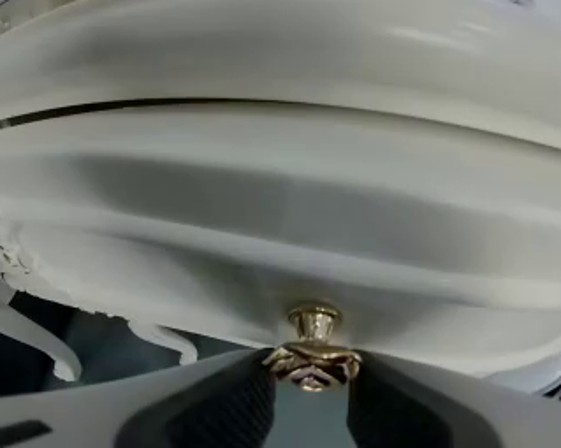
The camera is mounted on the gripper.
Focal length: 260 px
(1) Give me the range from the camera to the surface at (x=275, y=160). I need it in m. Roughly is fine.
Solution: 0.07
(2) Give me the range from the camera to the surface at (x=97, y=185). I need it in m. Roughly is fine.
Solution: 0.09
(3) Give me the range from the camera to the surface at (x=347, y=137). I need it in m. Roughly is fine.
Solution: 0.07
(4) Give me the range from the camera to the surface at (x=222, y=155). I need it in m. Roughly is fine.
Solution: 0.08
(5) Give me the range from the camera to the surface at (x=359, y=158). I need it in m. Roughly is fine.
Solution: 0.07
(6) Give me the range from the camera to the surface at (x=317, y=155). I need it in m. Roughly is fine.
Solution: 0.07
